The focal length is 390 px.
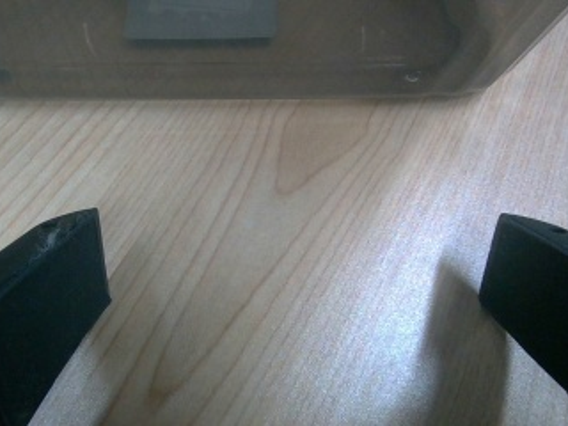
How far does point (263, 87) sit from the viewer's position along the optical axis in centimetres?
11.8

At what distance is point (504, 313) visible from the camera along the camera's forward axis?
0.271ft

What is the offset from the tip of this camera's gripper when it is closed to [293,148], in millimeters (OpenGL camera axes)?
(1, 27, -1)

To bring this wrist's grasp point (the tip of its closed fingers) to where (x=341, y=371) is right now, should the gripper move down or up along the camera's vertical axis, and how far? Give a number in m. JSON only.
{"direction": "down", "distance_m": 0.029}

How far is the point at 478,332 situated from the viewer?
0.096 metres

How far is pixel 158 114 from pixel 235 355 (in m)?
0.075

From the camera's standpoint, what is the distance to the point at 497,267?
8.3 centimetres

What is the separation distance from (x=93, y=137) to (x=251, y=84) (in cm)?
5.0

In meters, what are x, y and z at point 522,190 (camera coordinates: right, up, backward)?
(0.068, 0.006, -0.114)

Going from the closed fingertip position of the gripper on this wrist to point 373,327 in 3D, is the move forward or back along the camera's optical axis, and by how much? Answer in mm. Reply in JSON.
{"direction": "back", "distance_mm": 19}

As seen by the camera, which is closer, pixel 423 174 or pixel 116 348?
pixel 116 348

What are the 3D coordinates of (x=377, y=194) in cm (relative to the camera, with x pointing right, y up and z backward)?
(2.6, 0.5, -11.0)

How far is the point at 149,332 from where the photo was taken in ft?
0.295

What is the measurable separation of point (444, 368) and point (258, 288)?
47mm

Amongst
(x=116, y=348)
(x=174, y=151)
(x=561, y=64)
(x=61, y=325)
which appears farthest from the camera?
(x=561, y=64)

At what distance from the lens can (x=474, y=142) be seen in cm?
12.0

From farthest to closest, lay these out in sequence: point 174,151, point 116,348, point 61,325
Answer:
point 174,151 > point 116,348 > point 61,325

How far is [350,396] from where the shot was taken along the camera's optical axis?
87 millimetres

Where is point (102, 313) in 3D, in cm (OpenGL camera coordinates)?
(-4.3, -2.4, -8.9)

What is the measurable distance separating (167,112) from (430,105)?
0.083m

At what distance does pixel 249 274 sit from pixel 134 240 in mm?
32

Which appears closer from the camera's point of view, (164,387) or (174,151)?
(164,387)

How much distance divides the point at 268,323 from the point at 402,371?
0.107 feet

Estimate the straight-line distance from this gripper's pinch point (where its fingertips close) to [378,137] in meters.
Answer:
0.041

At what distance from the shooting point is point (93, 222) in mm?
76

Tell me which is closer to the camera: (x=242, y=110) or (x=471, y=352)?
(x=471, y=352)

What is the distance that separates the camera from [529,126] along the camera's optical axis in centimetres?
12.4
